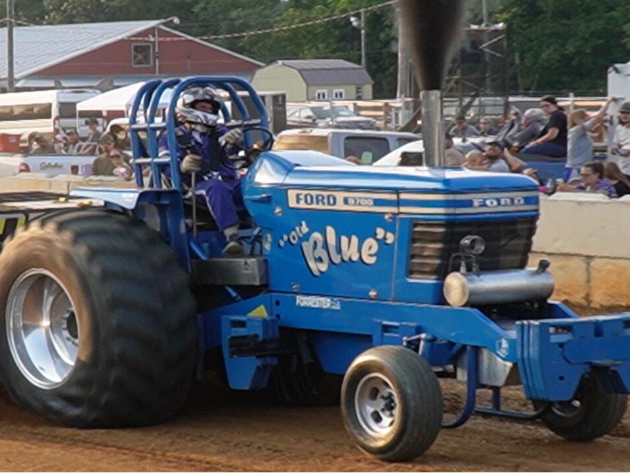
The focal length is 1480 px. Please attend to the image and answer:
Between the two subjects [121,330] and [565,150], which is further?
[565,150]

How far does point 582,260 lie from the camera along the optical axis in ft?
43.3

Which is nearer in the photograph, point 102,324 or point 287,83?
point 102,324

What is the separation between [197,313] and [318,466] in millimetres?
1578

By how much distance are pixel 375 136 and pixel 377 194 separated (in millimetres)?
12774

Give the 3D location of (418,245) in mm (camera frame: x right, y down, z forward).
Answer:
(521, 45, 7425)

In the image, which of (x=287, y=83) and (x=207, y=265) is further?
(x=287, y=83)

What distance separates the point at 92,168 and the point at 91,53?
143ft

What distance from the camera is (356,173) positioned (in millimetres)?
7775

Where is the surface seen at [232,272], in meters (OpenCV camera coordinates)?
(-0.46, 0.20, 8.21)

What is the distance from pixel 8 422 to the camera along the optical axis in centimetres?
839

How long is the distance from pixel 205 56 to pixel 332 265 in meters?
64.2

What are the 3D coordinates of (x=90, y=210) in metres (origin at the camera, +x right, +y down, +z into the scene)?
(-1.27, -0.15, 8.38)

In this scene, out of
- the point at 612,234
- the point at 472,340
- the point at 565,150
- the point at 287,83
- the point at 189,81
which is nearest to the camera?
the point at 472,340

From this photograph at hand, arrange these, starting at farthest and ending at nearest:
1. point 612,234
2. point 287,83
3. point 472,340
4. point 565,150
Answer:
point 287,83 → point 565,150 → point 612,234 → point 472,340

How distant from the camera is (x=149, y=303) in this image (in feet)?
25.5

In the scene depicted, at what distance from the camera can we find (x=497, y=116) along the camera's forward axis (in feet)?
98.0

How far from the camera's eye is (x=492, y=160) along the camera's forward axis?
15.9 metres

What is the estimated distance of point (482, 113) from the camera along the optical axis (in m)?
29.8

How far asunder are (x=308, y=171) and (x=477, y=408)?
1.60 meters

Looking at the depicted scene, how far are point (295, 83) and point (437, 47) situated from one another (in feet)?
163

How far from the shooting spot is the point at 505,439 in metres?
7.94

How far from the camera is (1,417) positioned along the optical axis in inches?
337
